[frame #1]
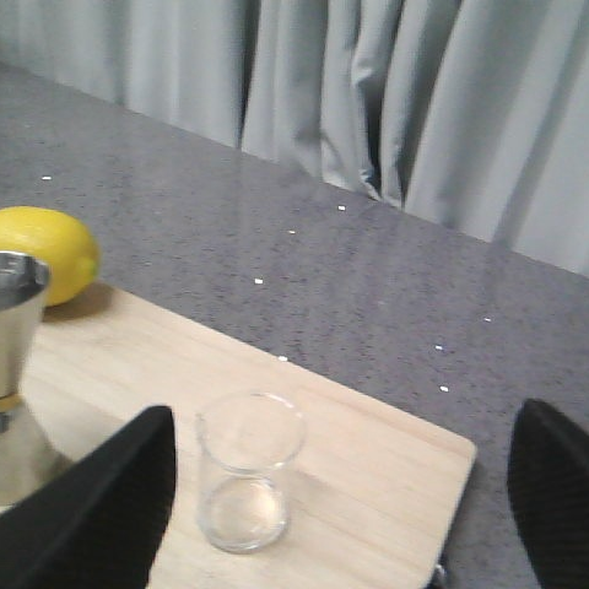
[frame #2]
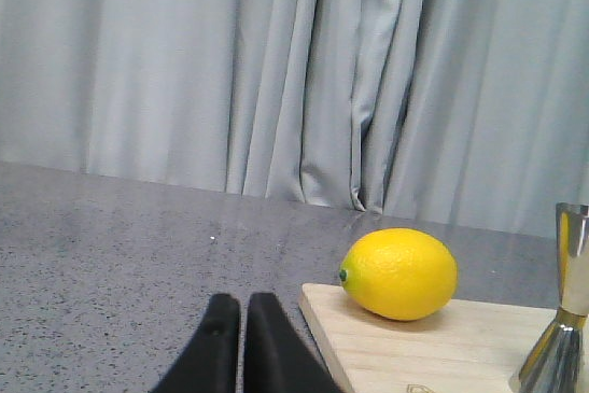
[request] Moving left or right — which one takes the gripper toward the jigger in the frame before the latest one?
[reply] left
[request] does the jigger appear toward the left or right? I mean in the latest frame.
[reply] right
